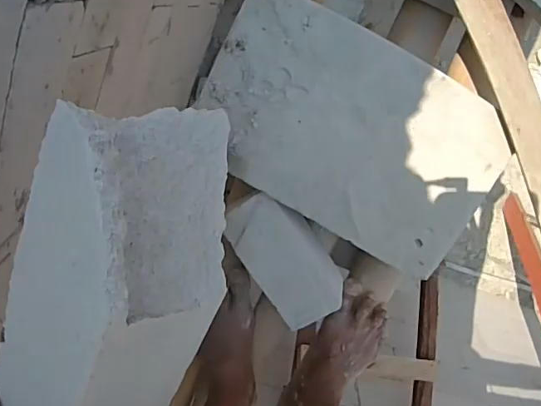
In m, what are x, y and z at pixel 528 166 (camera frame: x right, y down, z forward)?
(0.235, -0.037, 0.423)

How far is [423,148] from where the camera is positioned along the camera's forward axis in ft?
1.59

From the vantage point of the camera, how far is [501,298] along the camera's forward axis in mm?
2586

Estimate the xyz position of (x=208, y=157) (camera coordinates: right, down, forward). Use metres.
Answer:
(-0.049, -0.036, 0.398)

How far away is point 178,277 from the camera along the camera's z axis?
361mm

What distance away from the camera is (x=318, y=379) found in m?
0.63

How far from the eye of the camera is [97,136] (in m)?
0.25

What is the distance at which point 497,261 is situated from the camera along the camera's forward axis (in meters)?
2.61

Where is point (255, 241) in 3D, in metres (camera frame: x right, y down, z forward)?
(-0.017, 0.044, 0.571)

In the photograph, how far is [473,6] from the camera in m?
0.40

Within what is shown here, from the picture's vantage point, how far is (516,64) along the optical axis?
40.4 centimetres

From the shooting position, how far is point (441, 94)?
0.46 metres
